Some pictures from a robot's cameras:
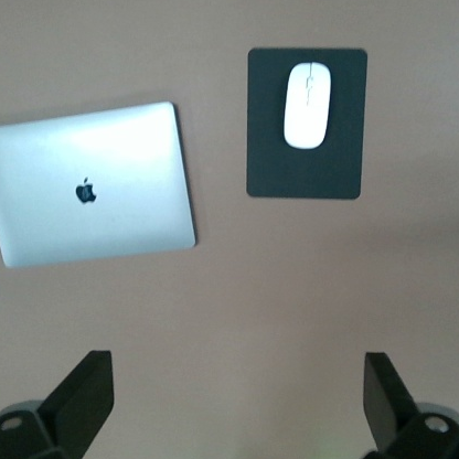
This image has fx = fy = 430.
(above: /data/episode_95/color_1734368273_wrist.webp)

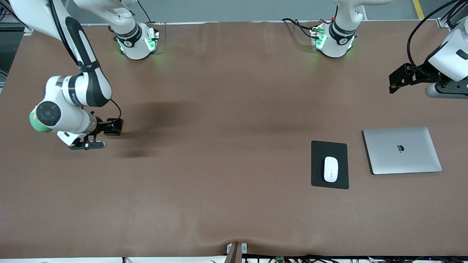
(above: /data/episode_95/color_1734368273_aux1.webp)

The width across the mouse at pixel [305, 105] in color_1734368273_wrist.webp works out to 2.4 inches.
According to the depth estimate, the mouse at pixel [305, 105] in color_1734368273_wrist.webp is 22.9 inches from the camera.
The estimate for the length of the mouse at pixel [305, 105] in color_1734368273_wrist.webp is 4.6 inches.
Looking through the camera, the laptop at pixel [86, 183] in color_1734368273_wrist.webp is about 24.6 inches away.
